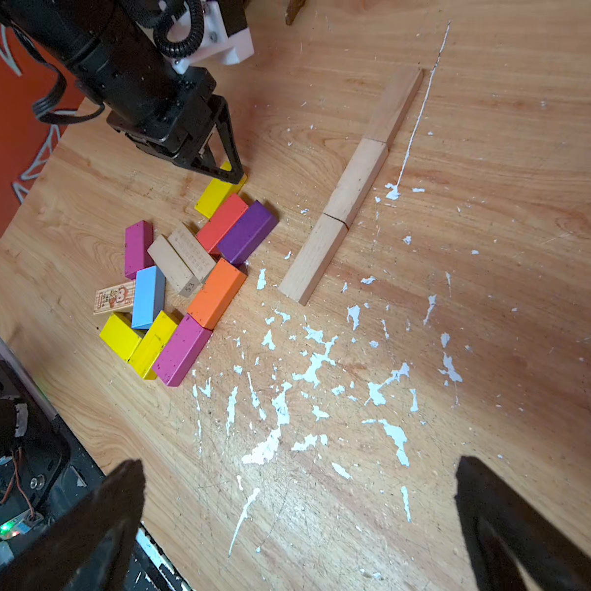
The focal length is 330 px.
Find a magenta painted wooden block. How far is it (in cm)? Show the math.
Location: (187, 341)
Opposite edges: (162, 381), (198, 324)
Size in pixels = sqrt((198 - 162)^2 + (381 - 324)^2) = 67 px
True size: about 6.0 cm
Distance from the camera = focal length * true size / size in pixels = 330 * 6.0 / 67 = 29.6 cm
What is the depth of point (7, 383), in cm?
40.7
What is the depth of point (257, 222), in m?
0.322
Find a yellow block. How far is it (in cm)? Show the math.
Location: (161, 331)
Opposite edges: (138, 374), (173, 321)
Size in pixels = sqrt((173 - 138)^2 + (374 - 321)^2) = 64 px
True size: about 6.0 cm
Distance from the camera = focal length * true size / size in pixels = 330 * 6.0 / 64 = 30.9 cm
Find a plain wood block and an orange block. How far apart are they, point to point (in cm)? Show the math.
Plain wood block: pixel (302, 278), depth: about 28.6 cm
Orange block: pixel (213, 298), depth: about 31.6 cm
Offset across the image: about 8.6 cm
Depth offset = 31.6 - 28.6 = 3.0 cm
Distance = sqrt(offset across the image^2 + depth offset^2) = sqrt(8.6^2 + 3.0^2) = 9.1 cm
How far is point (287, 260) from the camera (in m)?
0.314
